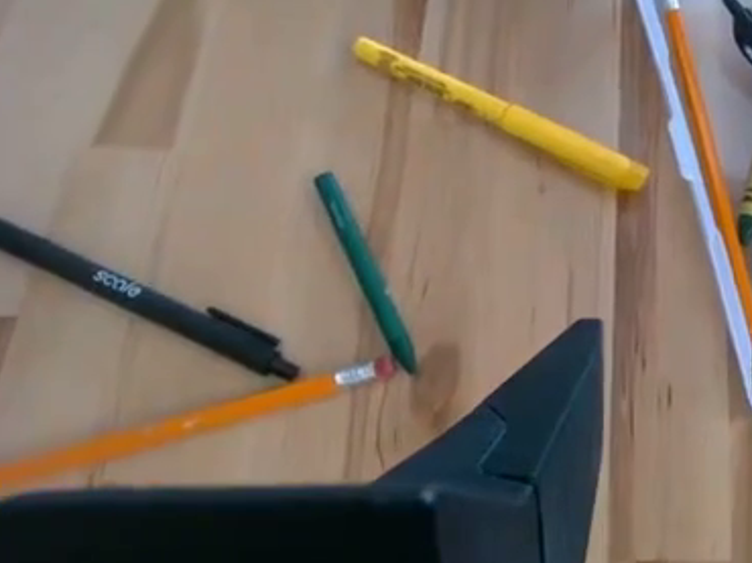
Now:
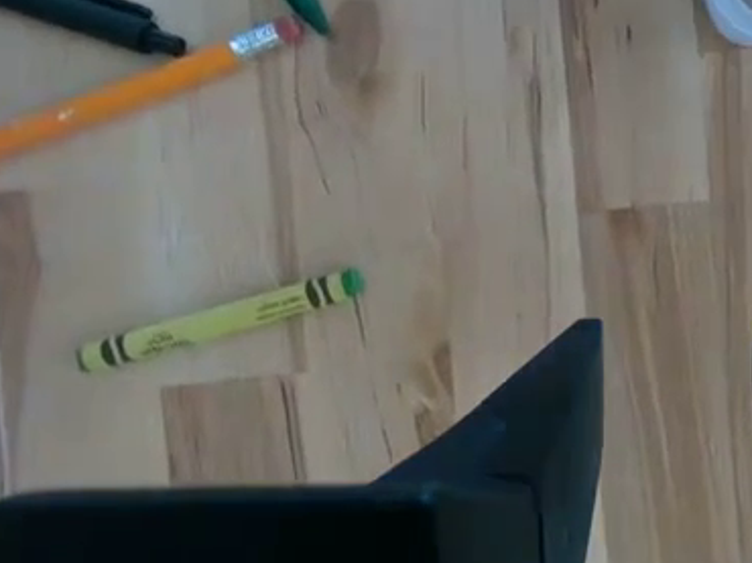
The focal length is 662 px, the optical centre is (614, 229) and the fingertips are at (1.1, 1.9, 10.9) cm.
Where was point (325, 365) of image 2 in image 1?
out of view
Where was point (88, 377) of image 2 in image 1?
out of view
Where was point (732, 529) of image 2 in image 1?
out of view
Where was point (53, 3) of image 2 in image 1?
[208, 329]
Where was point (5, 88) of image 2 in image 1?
[149, 393]
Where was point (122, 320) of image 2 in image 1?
out of view
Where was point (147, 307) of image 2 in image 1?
out of view
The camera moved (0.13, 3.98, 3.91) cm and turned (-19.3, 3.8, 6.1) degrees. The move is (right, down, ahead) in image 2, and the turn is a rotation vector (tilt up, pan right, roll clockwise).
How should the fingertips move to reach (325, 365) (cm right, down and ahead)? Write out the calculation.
Same point in image 1: out of view, so can't triangulate
Estimated depth ~ 20.4 cm
Right of the camera = (x - centre x) * depth / focal length = (325 - 614) * 20.4 / 662 = -8.9 cm
Down from the camera = (y - centre y) * depth / focal length = (365 - 229) * 20.4 / 662 = 4.2 cm
From the fingertips = (right, down, depth) - fingertips = (-8.9, 4.2, 20.4) - (1.1, 1.9, 10.9) = (-10.0, 2.3, 9.5) cm
Between the fingers? no
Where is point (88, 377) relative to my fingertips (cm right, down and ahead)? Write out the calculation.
Same point in image 1: out of view, so can't triangulate
Estimated depth ~ 19.7 cm
Right of the camera ~ -15.9 cm
Down from the camera ~ 4.5 cm
From the fingertips = (right, down, depth) - fingertips = (-15.9, 4.5, 19.7) - (1.1, 1.9, 10.9) = (-17.0, 2.6, 8.8) cm
Between the fingers? no
